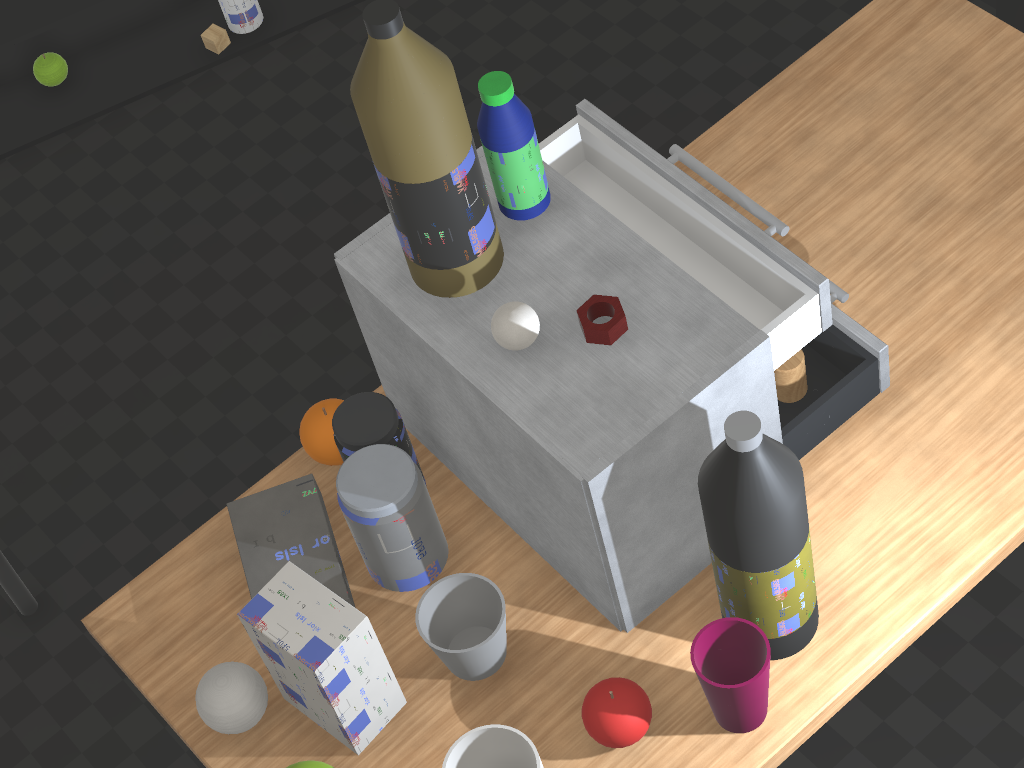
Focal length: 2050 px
range to the cup at x=733, y=663 - 1.83m
dist the cup at x=733, y=663 to the ball at x=231, y=697 - 0.46m
viewer distance to the spot at pixel x=399, y=253 - 1.90m
the ball at x=231, y=697 depth from viewpoint - 1.87m
extra depth of the spot at pixel x=950, y=397 over the bottle at x=760, y=534 - 0.31m
dist the spot at pixel x=447, y=432 to the bottle at x=760, y=534 - 0.39m
